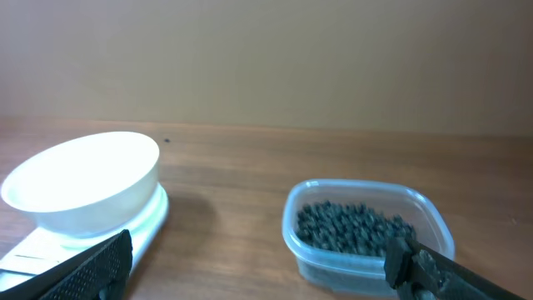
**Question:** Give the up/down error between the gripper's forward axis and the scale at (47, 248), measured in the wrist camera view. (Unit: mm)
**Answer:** Down by 170 mm

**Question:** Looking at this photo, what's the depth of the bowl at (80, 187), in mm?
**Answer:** 383 mm

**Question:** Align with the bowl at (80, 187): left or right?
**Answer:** Left

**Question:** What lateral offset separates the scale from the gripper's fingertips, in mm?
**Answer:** Left by 260 mm

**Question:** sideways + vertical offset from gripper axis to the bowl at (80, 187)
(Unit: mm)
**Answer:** Left by 264 mm; down by 138 mm

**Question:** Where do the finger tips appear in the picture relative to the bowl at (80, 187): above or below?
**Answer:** Below

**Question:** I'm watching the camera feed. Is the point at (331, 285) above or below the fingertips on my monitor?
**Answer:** Below

